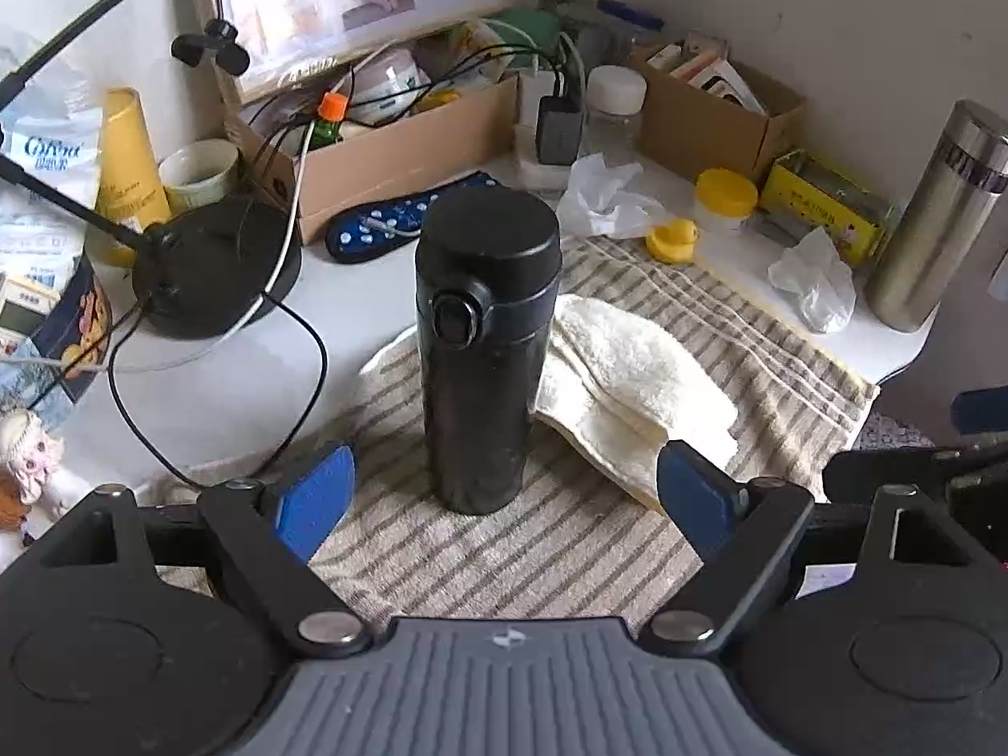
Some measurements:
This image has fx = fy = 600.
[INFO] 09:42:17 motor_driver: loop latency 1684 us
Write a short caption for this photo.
Gripper facing a black flask on a cluttered table
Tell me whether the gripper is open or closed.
The gripper is open.
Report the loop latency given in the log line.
1684 us
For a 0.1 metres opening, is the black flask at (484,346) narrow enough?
yes
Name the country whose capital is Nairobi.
Kenya
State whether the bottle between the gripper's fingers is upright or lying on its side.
Upright
